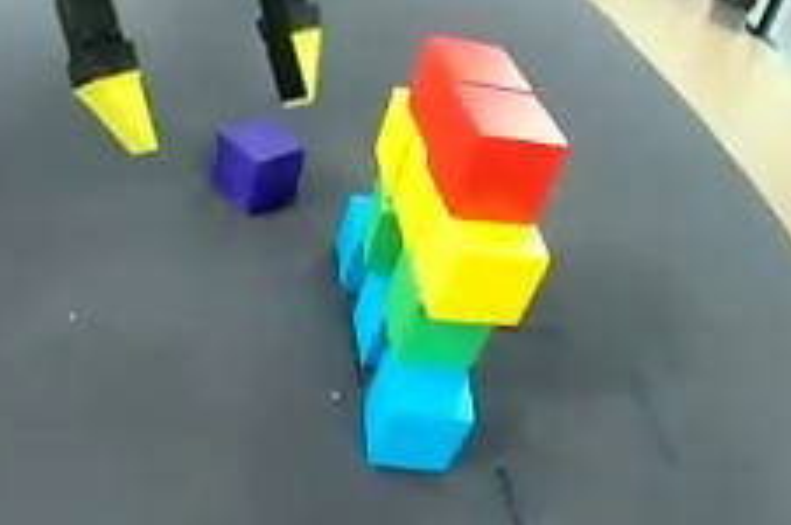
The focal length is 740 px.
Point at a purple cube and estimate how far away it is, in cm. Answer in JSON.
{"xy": [253, 162], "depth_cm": 32.3}
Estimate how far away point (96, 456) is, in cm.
23.8
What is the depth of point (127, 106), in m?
0.29
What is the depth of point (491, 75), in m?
0.22
